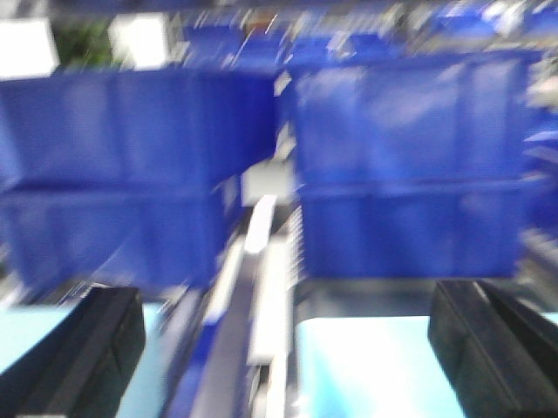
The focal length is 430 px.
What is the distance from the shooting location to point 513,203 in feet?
1.980

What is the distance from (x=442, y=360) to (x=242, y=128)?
62.7 centimetres

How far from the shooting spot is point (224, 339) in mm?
533

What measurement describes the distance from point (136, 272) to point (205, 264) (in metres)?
0.117

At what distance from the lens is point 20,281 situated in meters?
0.693

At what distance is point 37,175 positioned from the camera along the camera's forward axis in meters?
0.665

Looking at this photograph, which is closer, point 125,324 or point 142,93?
point 125,324

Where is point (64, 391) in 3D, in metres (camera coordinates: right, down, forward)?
(-0.039, 0.036, 0.079)

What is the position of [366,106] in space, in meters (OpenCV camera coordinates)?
(0.120, -0.121, 0.593)

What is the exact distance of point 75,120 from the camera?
625 mm

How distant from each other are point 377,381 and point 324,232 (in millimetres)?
303

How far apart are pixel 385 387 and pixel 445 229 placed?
1.059 ft

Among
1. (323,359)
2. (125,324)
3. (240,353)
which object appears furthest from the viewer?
(240,353)

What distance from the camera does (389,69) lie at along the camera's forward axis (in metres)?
0.575

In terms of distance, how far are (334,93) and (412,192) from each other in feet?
0.581

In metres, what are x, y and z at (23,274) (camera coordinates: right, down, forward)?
(-0.405, 0.127, 0.693)

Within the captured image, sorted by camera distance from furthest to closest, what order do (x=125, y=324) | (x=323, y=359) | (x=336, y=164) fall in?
(x=336, y=164)
(x=323, y=359)
(x=125, y=324)

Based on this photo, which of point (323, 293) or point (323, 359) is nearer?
point (323, 359)

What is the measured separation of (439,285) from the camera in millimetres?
113

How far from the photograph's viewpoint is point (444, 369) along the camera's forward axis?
0.108 m

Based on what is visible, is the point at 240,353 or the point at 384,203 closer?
the point at 240,353

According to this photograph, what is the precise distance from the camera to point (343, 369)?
14.82 inches

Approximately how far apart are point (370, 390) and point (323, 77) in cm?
39.3
